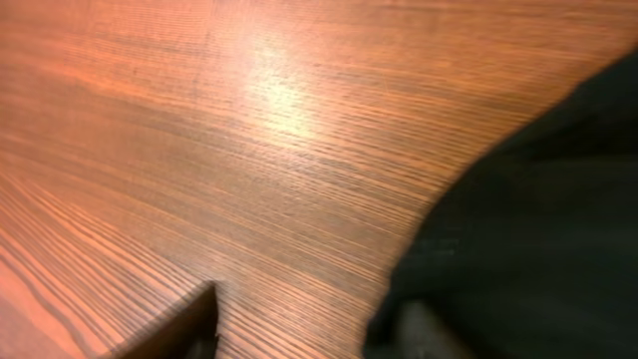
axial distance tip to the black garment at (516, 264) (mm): 64
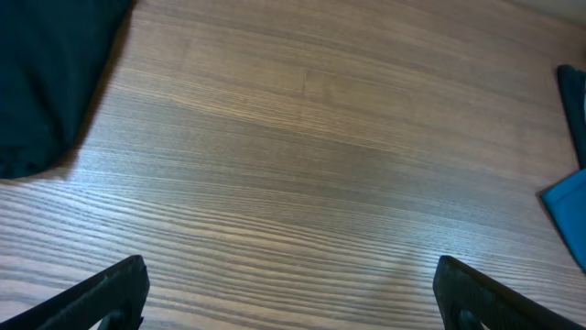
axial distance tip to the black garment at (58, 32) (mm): 289
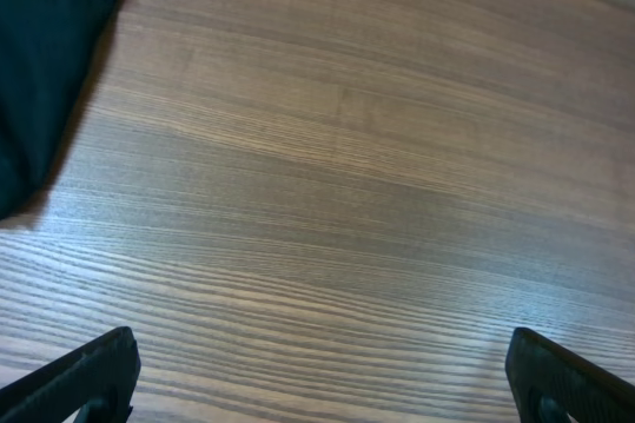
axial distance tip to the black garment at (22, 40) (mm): 289
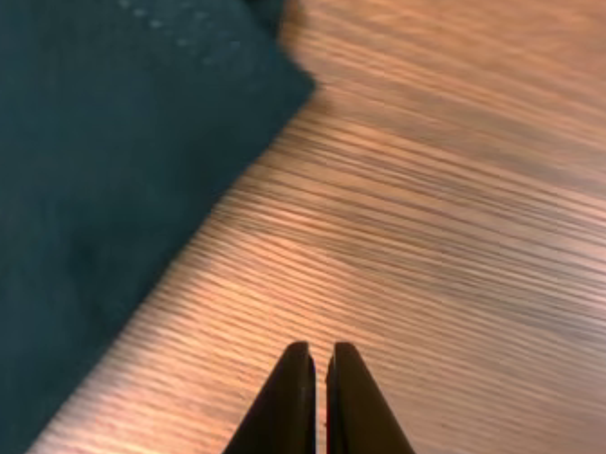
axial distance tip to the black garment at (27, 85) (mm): 69
